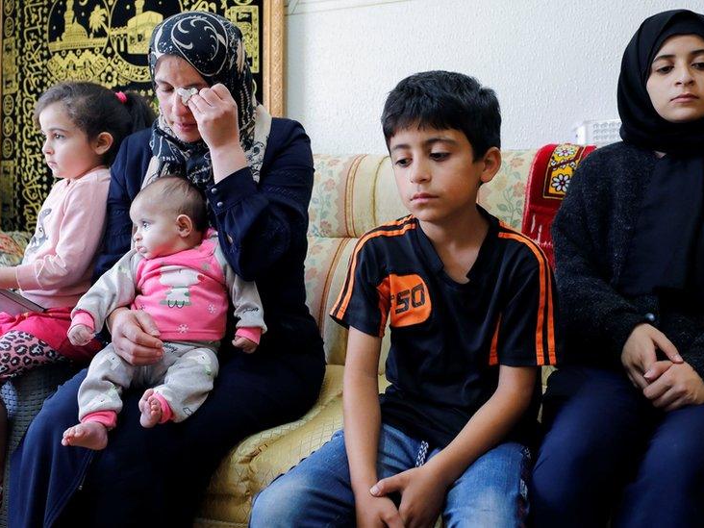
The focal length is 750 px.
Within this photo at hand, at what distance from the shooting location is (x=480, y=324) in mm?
1229

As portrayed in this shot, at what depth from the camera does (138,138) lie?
166cm

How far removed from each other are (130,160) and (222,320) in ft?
1.44

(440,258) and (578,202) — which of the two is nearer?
(440,258)

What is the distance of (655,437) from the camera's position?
1.19 meters

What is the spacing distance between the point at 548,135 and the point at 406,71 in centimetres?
48

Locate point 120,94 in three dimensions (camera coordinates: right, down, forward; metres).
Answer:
(-0.59, -0.43, 1.90)

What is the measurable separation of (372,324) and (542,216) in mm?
726

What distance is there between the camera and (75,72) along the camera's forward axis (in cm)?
271

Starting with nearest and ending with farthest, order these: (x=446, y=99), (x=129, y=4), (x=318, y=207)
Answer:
(x=446, y=99)
(x=318, y=207)
(x=129, y=4)

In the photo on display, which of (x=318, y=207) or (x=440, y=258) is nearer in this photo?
(x=440, y=258)

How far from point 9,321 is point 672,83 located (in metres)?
1.45

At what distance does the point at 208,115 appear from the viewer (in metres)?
1.39

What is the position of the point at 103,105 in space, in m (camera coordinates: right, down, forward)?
(-0.59, -0.38, 1.79)

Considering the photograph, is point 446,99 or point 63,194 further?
point 63,194

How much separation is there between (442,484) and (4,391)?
3.25ft

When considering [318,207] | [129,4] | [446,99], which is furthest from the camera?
[129,4]

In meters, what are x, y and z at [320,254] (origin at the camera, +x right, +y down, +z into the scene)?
(-0.09, -0.03, 2.05)

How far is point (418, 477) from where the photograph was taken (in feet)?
3.61

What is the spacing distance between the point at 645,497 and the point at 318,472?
1.57ft

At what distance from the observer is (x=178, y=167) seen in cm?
154

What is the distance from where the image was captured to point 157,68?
147 centimetres

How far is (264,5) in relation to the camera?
2.44m
